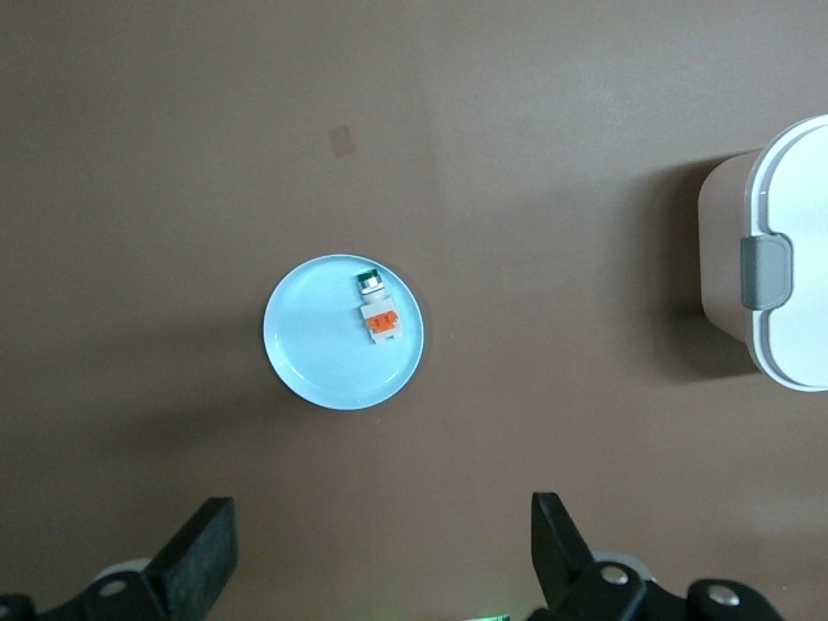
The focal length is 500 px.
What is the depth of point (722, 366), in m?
0.599
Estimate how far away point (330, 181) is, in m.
0.555
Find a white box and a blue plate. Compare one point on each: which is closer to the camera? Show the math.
White box: at (775, 259), depth ≈ 41.7 cm
Blue plate: at (317, 342), depth ≈ 59.0 cm
Comparison: 41.7 < 59.0
Closer: white box
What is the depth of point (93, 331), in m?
0.592
